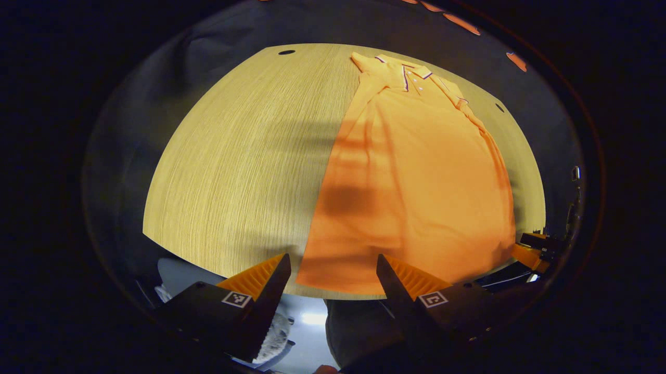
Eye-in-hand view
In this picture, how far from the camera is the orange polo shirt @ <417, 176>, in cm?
21

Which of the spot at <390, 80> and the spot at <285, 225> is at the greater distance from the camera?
spot at <390, 80>

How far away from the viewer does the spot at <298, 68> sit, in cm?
30

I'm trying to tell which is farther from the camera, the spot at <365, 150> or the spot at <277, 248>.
spot at <365, 150>

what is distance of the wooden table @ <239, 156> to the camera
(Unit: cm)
21

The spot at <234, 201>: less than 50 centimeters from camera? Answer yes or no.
yes

